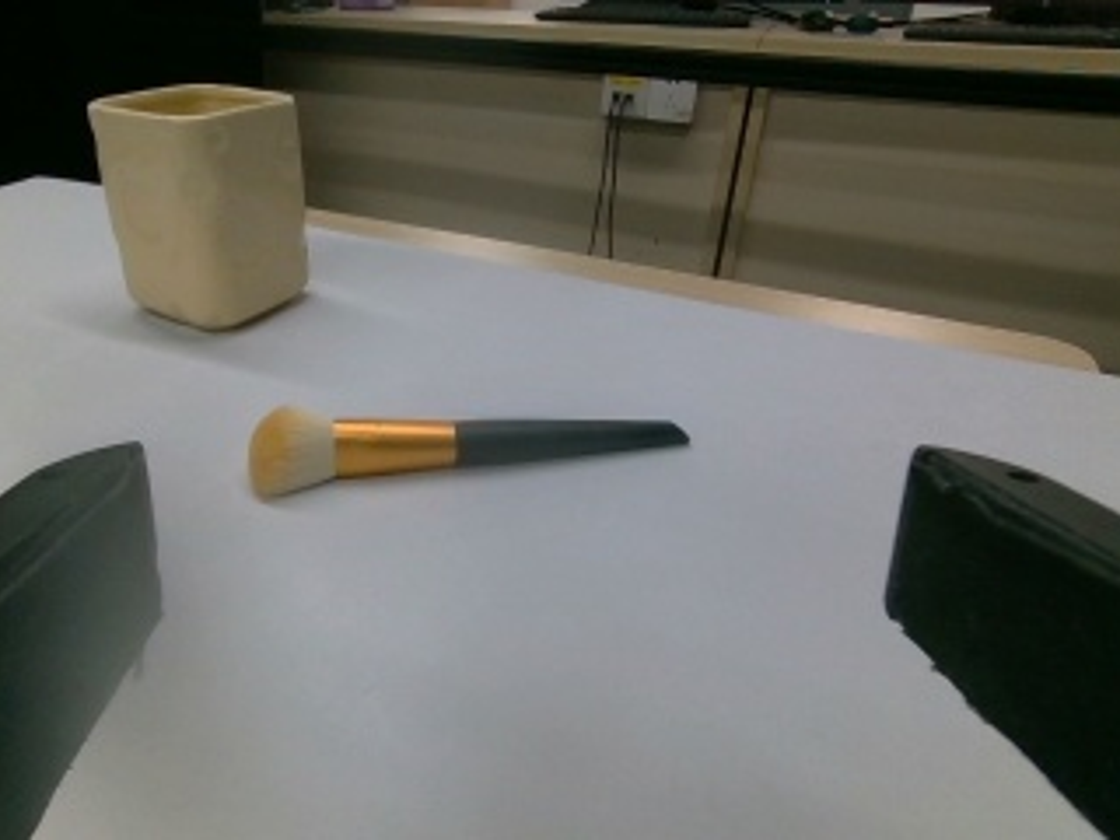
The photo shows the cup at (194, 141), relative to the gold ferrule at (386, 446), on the left.
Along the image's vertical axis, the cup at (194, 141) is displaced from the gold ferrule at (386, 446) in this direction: up.
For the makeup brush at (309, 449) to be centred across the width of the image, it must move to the right.
